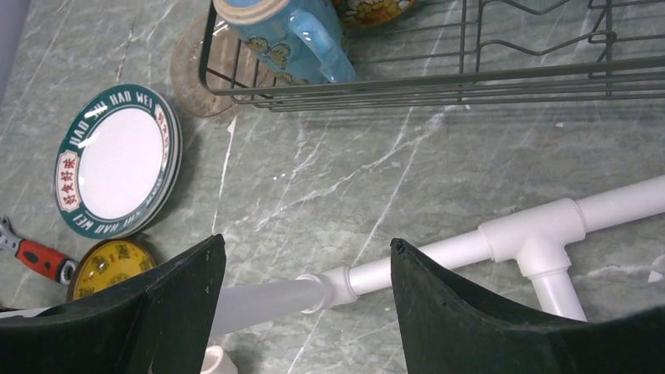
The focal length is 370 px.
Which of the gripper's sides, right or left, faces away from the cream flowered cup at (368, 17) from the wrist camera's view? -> left
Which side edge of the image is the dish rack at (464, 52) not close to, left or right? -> left
